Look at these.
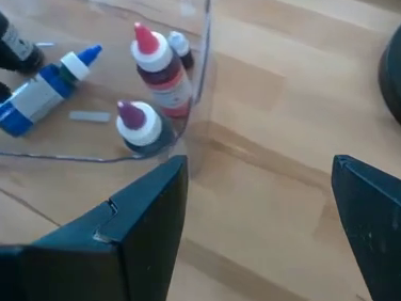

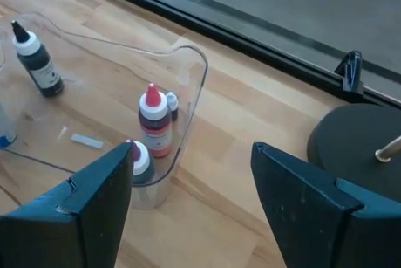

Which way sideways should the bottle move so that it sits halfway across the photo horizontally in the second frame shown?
right
